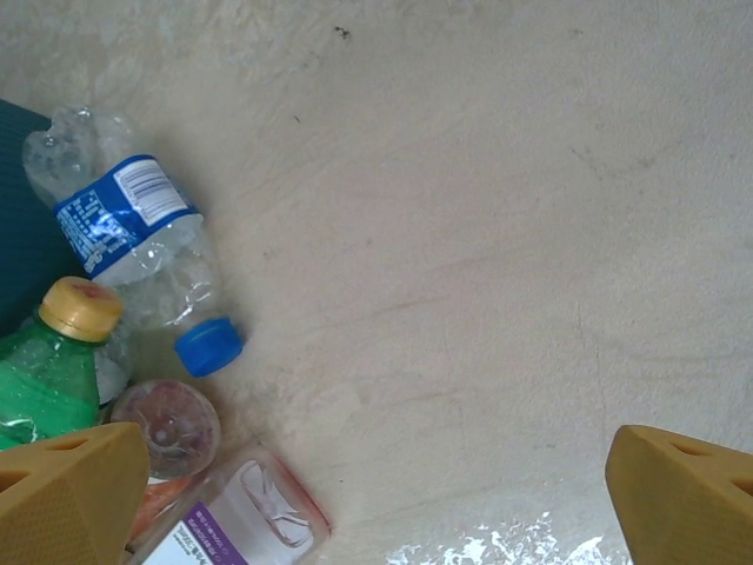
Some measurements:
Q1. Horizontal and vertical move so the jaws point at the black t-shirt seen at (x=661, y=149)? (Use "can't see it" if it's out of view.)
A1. can't see it

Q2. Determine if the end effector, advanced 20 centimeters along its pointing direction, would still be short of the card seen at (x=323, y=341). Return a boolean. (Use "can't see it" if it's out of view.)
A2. can't see it

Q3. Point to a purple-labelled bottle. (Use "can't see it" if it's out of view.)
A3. (x=235, y=524)

